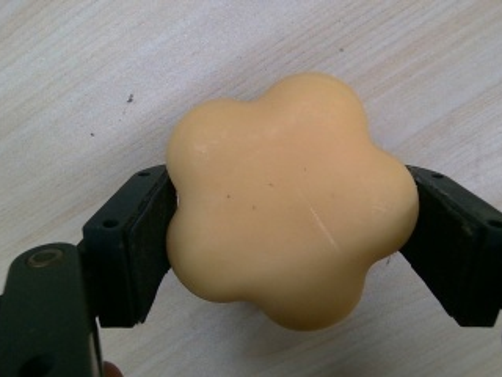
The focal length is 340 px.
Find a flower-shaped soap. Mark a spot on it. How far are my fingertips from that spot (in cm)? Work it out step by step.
Where the fingertips would meet: at (295, 194), depth ≈ 11.2 cm
Flower-shaped soap: at (298, 208), depth ≈ 7.8 cm
Ahead = object depth - fingertip depth = 7.8 - 11.2 = -3.4 cm
Right of the fingertips ≈ -0.2 cm
Down from the fingertips ≈ 0.2 cm
Straight-line distance = √(ahead² + right² + down²) = √((-3.4)² + (-0.2)² + 0.2²) = 3.4 cm
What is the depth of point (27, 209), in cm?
13.0
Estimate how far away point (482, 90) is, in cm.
12.3
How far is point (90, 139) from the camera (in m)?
0.13
